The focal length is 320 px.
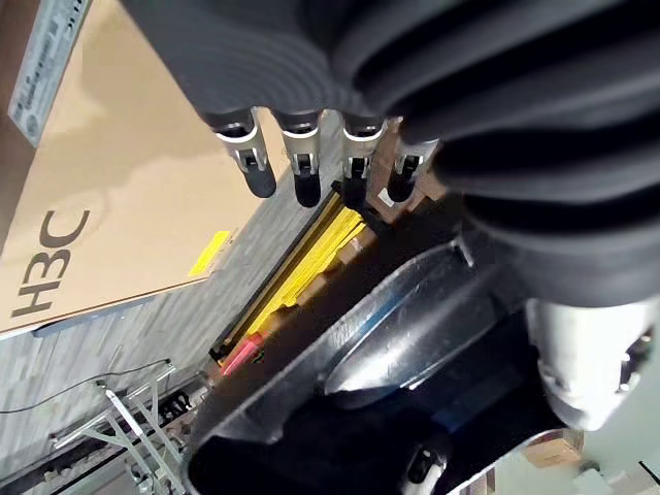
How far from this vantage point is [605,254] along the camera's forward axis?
0.06m

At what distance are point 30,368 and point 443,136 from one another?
183.6 cm

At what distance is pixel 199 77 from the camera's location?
0.234 ft

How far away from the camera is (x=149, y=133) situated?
29.2 cm

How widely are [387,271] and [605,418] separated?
115 millimetres

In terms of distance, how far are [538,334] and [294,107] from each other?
3.99 inches

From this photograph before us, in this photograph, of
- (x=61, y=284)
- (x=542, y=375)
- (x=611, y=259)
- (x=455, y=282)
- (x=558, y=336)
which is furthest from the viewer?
(x=61, y=284)

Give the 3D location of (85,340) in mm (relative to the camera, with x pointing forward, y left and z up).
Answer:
(1440, 1116, -335)

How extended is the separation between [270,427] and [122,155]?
0.27 m

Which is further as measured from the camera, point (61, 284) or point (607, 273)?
point (61, 284)

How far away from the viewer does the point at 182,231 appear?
0.44m

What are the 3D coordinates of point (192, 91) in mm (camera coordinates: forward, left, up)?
(75, 34, 40)

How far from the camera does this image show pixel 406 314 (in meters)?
0.18

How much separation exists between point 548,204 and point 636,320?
48mm

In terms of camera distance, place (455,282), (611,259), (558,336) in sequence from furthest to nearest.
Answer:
(455,282) → (558,336) → (611,259)

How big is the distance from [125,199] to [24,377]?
5.149ft

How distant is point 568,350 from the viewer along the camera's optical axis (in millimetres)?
96

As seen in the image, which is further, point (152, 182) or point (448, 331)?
point (152, 182)

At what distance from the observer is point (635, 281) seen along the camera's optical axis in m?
0.06

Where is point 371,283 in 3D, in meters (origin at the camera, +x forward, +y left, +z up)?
(0.120, -0.013, -0.007)

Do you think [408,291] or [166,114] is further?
[166,114]

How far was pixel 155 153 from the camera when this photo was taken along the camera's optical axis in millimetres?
313

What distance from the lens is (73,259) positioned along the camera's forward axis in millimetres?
345
